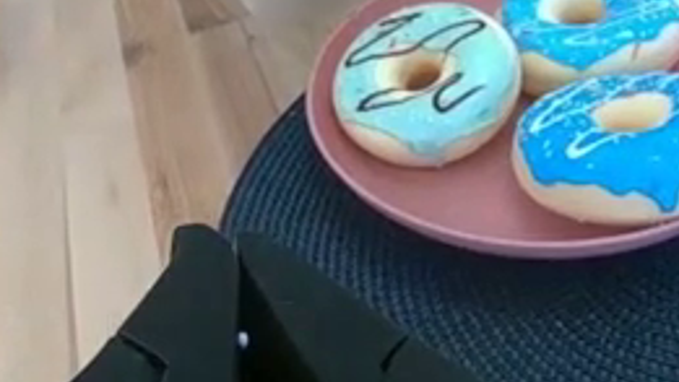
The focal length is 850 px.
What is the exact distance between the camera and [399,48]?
0.39 m

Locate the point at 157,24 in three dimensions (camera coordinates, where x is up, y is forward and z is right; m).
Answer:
(0.105, 0.520, -0.115)

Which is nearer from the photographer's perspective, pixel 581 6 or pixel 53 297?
pixel 53 297

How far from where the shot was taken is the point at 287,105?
0.45 metres

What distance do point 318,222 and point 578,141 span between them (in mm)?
110

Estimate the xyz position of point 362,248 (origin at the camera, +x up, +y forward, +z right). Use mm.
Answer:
(-23, 367, 8)

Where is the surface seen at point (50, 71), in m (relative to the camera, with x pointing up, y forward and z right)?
(0.074, 0.502, -0.179)

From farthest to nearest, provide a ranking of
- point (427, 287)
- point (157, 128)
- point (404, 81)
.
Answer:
point (157, 128)
point (404, 81)
point (427, 287)

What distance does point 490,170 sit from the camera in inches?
14.91

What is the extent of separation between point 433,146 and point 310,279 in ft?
0.93

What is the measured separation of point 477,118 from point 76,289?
0.19m

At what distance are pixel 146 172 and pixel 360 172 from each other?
0.383 feet

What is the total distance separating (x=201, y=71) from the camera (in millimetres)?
478

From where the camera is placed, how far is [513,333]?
0.33 m

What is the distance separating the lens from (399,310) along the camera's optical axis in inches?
13.53

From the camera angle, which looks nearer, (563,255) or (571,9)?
(563,255)

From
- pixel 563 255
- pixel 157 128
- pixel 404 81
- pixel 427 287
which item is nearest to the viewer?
pixel 563 255

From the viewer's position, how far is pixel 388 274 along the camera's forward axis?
0.36 m

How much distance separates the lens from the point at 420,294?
0.35 metres

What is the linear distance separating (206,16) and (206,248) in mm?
438

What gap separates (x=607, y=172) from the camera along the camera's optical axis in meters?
0.33

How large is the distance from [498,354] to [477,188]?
0.246ft

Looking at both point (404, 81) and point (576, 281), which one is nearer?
point (576, 281)
